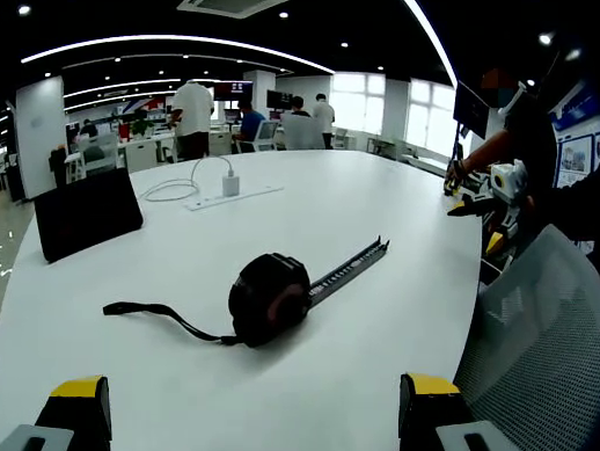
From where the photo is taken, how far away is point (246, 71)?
19.390 ft

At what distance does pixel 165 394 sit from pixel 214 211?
1.387ft

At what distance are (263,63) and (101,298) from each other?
636.1 centimetres

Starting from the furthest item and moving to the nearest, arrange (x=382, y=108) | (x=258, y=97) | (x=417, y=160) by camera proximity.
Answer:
(x=258, y=97)
(x=382, y=108)
(x=417, y=160)

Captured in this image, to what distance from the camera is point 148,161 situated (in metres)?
2.79

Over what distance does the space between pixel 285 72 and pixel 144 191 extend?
277.98 inches

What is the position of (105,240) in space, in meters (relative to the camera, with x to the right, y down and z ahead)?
(-0.376, 0.017, 0.373)

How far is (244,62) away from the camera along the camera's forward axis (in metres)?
4.93

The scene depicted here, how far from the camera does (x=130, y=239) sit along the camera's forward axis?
39.0 centimetres

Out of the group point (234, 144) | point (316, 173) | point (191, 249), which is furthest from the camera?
point (234, 144)

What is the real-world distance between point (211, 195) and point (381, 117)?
5.83 metres

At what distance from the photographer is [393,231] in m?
0.55

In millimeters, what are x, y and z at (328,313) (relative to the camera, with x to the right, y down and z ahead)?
(37, 107, 289)

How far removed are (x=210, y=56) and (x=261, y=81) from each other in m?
1.95

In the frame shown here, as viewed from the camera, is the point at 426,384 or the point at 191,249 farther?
the point at 191,249

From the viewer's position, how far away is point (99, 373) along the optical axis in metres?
0.15

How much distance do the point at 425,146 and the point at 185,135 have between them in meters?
4.81

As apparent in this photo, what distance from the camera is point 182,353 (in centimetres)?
20.5

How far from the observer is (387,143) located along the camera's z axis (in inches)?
194.27

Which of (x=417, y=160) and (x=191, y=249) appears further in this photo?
(x=417, y=160)

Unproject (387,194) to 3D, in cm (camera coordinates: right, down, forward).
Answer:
(31.4, -11.7, 84.4)

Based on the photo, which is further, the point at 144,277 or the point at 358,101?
the point at 358,101

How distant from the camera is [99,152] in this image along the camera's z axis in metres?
2.04
